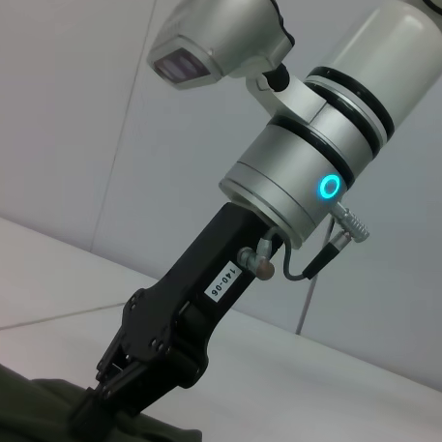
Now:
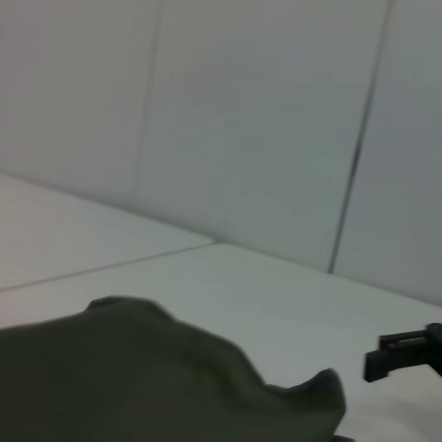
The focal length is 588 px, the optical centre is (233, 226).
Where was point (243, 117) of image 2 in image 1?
[219, 163]
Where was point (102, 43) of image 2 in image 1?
[75, 72]
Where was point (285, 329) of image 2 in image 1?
[254, 402]
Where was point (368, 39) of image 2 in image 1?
hidden
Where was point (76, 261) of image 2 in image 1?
[25, 308]
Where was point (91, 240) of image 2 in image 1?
[44, 282]
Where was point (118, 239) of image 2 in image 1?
[74, 283]
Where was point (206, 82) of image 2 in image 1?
[183, 123]
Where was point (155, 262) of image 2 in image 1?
[113, 312]
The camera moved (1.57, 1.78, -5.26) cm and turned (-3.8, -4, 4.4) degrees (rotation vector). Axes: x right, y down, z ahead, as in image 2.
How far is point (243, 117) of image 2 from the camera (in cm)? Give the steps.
In image 1: (219, 163)
Lens distortion: small
Corrected for the turn = (219, 163) rotated by (3.8, 4, -4.4) degrees = (254, 123)
Shift in x = 254 - 243 = 11 px
Pixels from centre = 254 - 233 = 21 px
Depth = (focal length × move right - pixels from centre × move ahead) / shift = (588 × 1.57 - 21 × (-5.26)) / 11 = (923.16 - (-110.46)) / 11 = 1033.62 / 11 = 94.0 cm
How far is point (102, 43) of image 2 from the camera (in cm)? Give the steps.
In image 1: (75, 72)
Lens distortion: small
Corrected for the turn = (75, 72) rotated by (3.8, 4, -4.4) degrees = (103, 44)
Shift in x = 103 - 102 = 1 px, too small to triangulate
Estimated depth ≈ 103.3 cm
